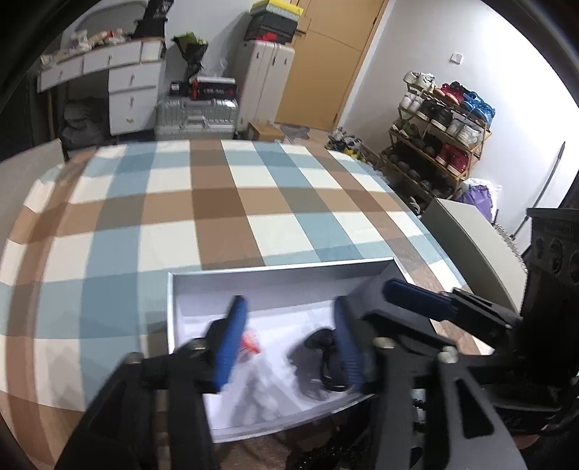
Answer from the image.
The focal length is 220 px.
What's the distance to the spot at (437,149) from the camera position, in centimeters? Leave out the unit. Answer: 111.8
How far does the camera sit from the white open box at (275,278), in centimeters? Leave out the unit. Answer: 15.6
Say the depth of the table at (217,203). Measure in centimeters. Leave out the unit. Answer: 27.3
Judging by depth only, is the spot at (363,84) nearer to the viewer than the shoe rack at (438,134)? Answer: nope
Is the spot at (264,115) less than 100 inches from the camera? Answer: yep
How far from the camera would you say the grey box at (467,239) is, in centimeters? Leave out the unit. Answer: 34.5
